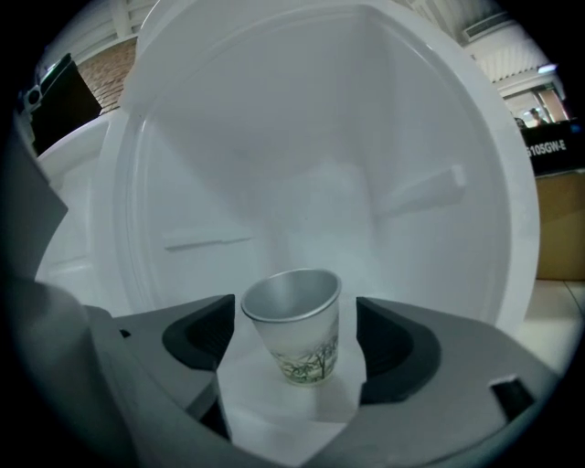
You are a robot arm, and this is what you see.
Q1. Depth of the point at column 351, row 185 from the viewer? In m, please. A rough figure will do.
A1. 0.20 meters

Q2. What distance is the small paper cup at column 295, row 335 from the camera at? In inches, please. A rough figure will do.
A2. 2 inches

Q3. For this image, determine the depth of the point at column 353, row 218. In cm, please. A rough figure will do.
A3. 20 centimeters

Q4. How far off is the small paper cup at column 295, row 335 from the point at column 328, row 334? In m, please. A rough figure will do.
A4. 0.02 meters

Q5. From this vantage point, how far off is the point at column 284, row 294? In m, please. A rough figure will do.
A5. 0.10 meters

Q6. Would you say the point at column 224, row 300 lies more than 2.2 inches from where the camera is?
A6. yep

